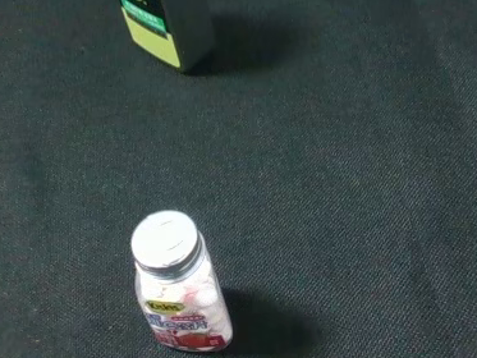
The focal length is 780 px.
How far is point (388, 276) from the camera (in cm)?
42.4
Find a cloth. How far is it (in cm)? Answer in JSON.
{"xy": [414, 134], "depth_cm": 48.5}
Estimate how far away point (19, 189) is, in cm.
49.4
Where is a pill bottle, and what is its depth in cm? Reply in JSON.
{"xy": [180, 301], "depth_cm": 36.5}
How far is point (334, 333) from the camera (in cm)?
40.6
